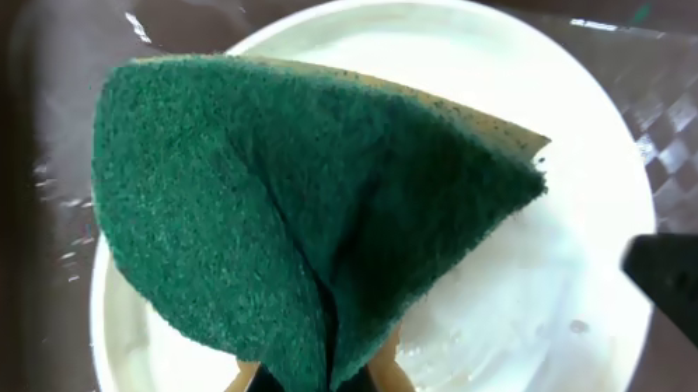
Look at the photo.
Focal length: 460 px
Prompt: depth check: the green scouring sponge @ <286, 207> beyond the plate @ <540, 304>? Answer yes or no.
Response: No.

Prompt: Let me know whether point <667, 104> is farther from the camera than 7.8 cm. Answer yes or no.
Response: Yes.

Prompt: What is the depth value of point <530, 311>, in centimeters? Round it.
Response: 18

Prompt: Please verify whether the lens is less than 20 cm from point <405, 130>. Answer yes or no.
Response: Yes.

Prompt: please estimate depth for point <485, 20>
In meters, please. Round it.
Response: 0.15

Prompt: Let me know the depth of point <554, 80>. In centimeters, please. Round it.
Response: 16

